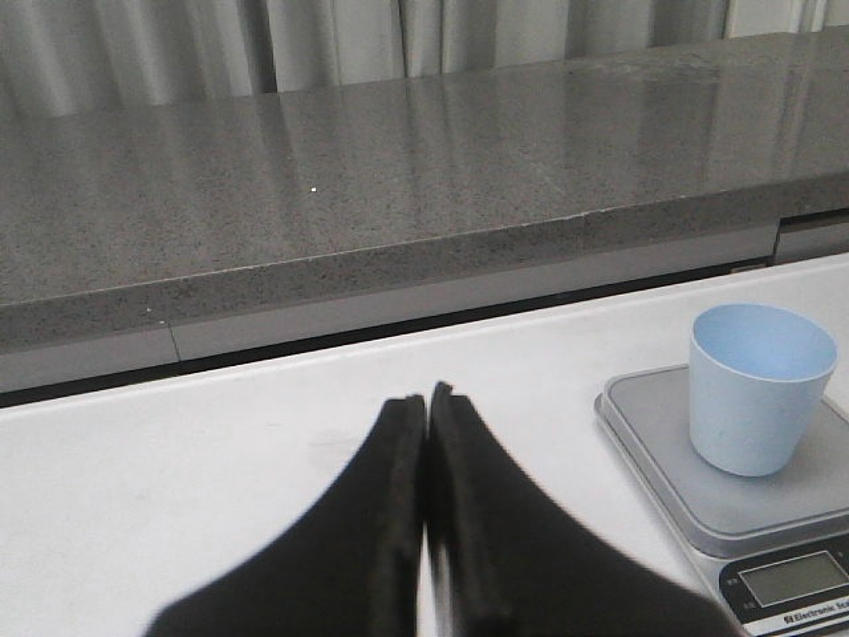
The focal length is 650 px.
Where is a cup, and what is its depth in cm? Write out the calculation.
Position in the image: (762, 358)
Edge pixels: (763, 305), (763, 474)
Size in pixels = 474 - 305 = 169 px
Physical size ~ 9.8 cm
Depth = focal length * physical size / size in pixels = 650 * 9.8 / 169 = 37.7 cm
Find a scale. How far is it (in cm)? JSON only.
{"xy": [764, 540], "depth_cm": 36.0}
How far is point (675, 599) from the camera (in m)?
0.06
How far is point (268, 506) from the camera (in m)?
0.44
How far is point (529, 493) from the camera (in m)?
0.08
